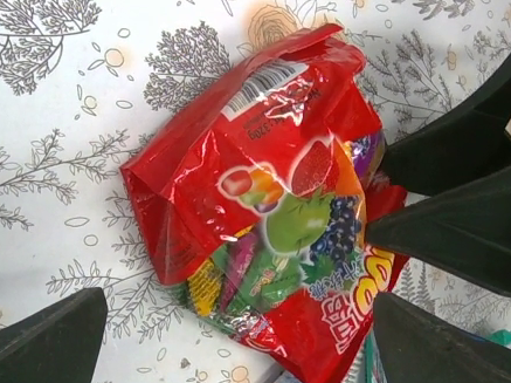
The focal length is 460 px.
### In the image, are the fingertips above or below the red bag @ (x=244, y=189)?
below

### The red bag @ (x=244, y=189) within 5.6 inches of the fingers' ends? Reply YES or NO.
YES

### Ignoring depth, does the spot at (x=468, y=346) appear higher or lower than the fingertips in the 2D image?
lower

